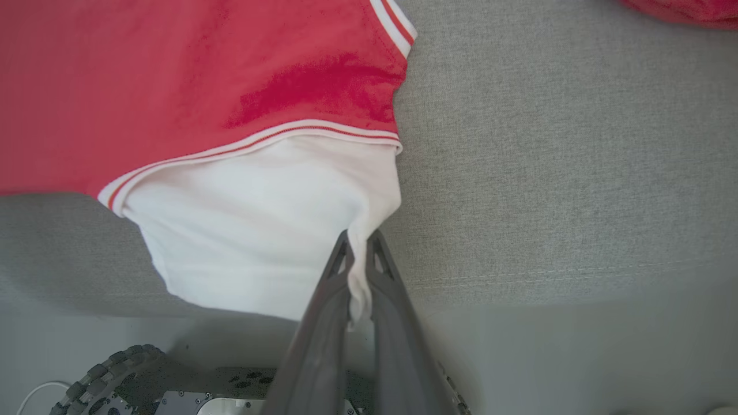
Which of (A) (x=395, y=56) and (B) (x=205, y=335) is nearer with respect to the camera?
(A) (x=395, y=56)

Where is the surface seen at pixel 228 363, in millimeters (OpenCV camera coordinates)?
(-107, 102, 210)

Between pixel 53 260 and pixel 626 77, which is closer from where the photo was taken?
pixel 626 77

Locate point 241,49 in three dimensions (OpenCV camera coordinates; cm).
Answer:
(-7.7, -10.7, 16.7)

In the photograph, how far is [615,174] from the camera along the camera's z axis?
174mm

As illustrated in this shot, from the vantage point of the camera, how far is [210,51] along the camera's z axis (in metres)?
0.17

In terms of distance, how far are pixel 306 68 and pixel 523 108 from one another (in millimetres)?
137

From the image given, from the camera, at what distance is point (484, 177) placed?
7.13 inches

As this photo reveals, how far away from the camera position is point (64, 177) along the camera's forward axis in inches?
7.11

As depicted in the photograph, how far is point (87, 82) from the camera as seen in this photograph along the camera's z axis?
6.88 inches

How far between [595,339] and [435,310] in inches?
4.41

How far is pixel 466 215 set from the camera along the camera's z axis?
18.4 centimetres

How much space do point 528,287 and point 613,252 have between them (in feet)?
0.19

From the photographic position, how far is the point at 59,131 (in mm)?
179

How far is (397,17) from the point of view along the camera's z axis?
168mm

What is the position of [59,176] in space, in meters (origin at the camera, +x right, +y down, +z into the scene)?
(-0.211, -0.035, 0.181)

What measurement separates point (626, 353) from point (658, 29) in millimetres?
217

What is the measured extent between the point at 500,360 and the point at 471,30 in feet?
0.73

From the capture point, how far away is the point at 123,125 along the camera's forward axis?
0.17 meters

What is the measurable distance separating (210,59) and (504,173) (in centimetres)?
19.5
